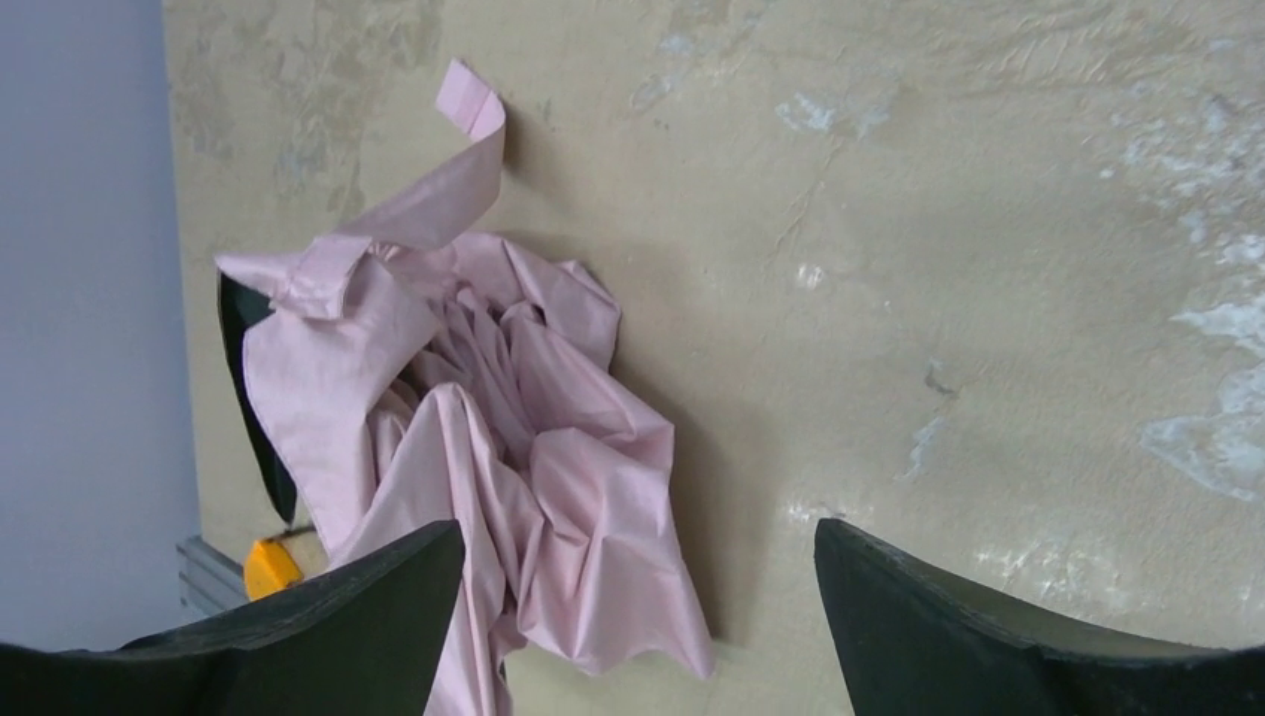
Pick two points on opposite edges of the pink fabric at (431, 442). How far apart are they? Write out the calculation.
Real span: about 14.5 cm
Edge pixels: (308, 504), (612, 353)
Span in pixels = sqrt((612 - 308)^2 + (504 - 353)^2) = 339 px
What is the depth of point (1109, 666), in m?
0.056
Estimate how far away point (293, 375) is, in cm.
23.0
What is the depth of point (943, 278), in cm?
23.1
